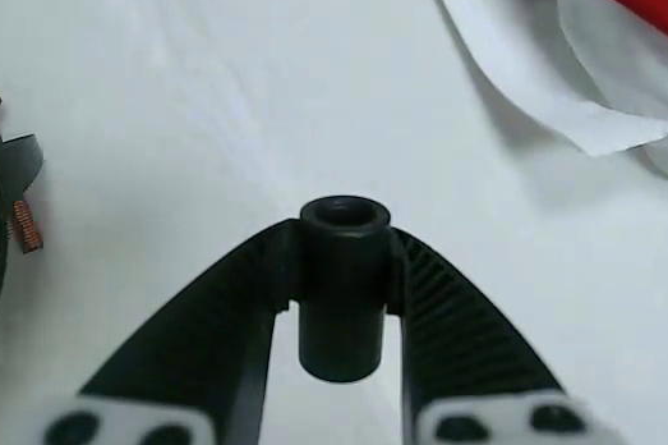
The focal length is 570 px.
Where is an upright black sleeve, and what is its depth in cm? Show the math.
Pixel: (344, 294)
Edges: (303, 289), (388, 289)
Size in pixels = 388 − 303 = 85 px
True size ≈ 1.9 cm
Distance from the camera = focal length × true size / size in pixels = 570 × 1.9 / 85 = 12.7 cm
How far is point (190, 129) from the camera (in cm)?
25.7
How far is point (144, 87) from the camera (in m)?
0.257
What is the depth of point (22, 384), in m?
0.251
